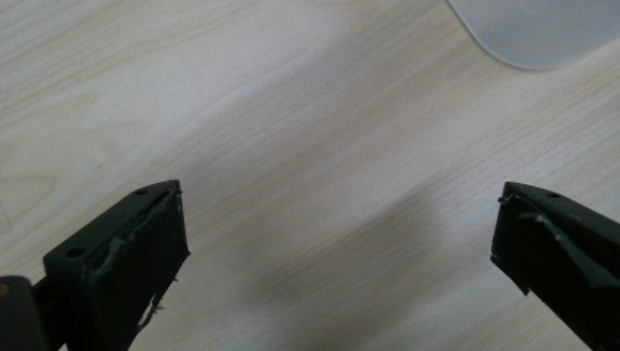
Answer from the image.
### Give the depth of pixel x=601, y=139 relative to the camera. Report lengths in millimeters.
Depth: 125 millimeters.

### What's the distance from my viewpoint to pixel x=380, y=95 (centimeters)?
That's 12.8 centimeters.

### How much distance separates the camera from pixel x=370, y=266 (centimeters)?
Close to 12.2 centimeters.

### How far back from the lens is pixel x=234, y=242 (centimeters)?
Approximately 12.3 centimeters.

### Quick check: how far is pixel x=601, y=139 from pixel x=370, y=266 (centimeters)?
That's roughly 10.5 centimeters.

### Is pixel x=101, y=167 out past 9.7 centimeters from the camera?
Yes.

